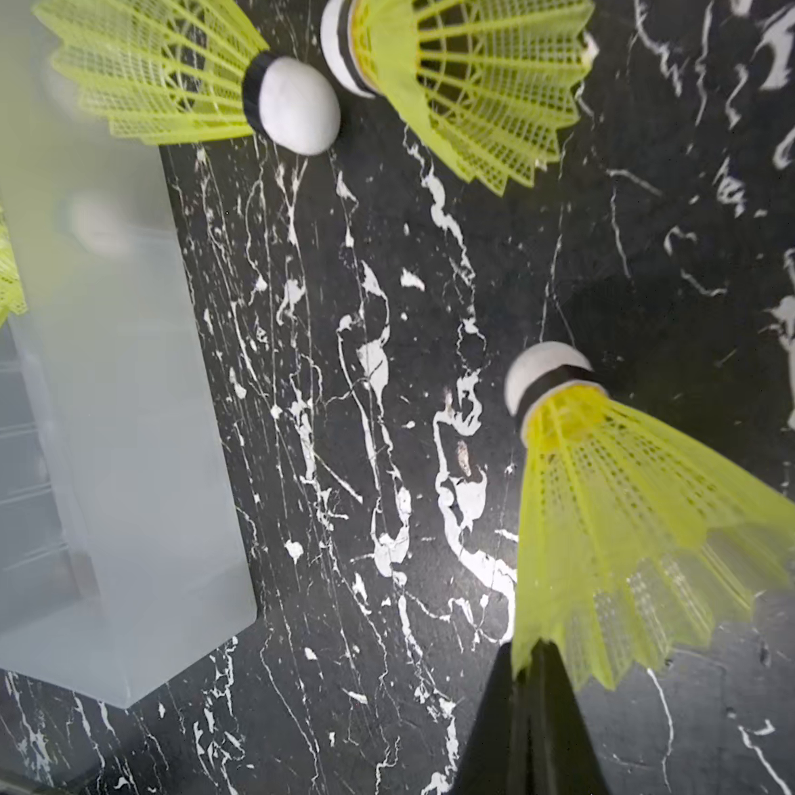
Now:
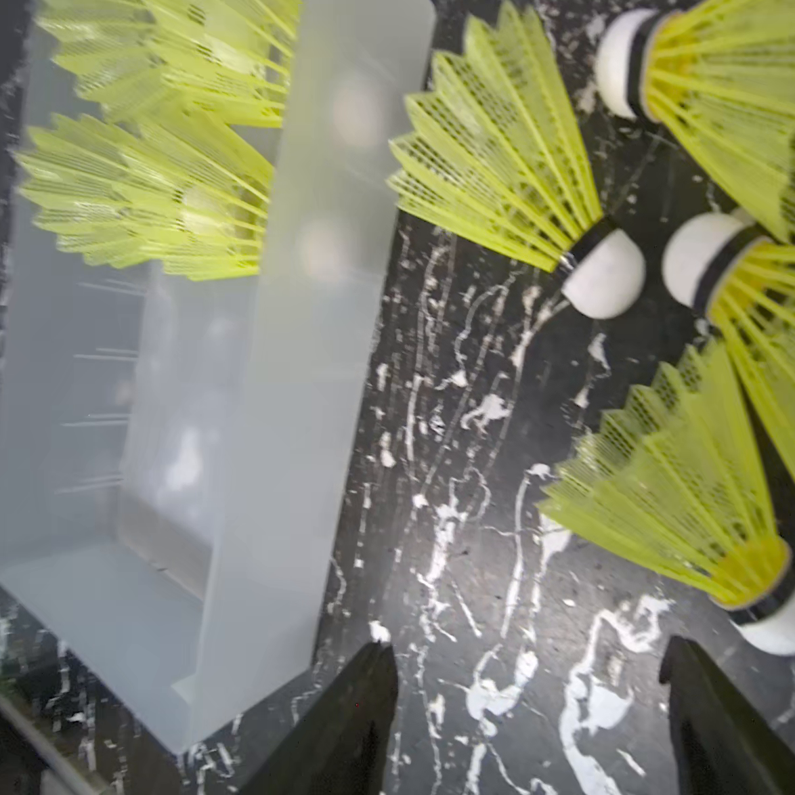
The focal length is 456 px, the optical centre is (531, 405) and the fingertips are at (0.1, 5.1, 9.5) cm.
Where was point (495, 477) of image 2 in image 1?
[318, 352]
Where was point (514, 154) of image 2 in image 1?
[149, 20]
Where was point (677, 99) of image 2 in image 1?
out of view
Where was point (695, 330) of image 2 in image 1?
[401, 122]
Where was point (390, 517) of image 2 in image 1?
[261, 440]
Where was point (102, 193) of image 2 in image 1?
out of view
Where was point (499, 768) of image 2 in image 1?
[421, 608]
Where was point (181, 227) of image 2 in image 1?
out of view
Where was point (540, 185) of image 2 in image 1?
[189, 41]
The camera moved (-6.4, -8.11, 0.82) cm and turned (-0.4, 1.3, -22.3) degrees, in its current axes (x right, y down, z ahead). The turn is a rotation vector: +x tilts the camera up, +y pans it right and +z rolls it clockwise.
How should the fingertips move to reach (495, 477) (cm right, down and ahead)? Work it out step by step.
Match in image 1: (318, 352)
Lens distortion: small
Corrected for the turn = (318, 352) rotated by (0.4, -1.3, 22.3) degrees = (342, 269)
Disparity in y = 269 - 477 = -208 px
Pixels from centre = 269 - 405 = -136 px
Depth = (focal length · move down - pixels from centre · move ahead) / disparity = (456 · (-8.11) - (-136) · 0.82) / (-208) = (-3698.16 - (-111.52)) / (-208) = -3586.64 / (-208) = 17.2 cm
Right of the camera = (x - centre x) · depth / focal length = (495 - 531) · 17.2 / 456 = -1.4 cm
Down from the camera = (y - centre y) · depth / focal length = (477 - 405) · 17.2 / 456 = 2.7 cm
From the fingertips = (right, down, depth) - fingertips = (-1.4, 2.7, 17.2) - (0.1, 5.1, 9.5) = (-1.5, -2.4, 7.7) cm
Between the fingers? no
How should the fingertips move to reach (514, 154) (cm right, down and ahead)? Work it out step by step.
Match in image 1: (149, 20)
Lens distortion: small
Corrected for the turn = (149, 20) rotated by (0.4, -1.3, 22.3) degrees = (309, -113)
Disparity in y = -113 - 154 = -267 px
Pixels from centre = -113 - 405 = -518 px
Depth = (focal length · move down - pixels from centre · move ahead) / disparity = (456 · (-8.11) - (-518) · 0.82) / (-267) = (-3698.16 - (-424.76)) / (-267) = -3273.4 / (-267) = 12.3 cm
Right of the camera ≈ -0.4 cm
Down from the camera ≈ -6.3 cm
From the fingertips = (right, down, depth) - fingertips = (-0.4, -6.3, 12.3) - (0.1, 5.1, 9.5) = (-0.5, -11.4, 2.8) cm
Between the fingers? no
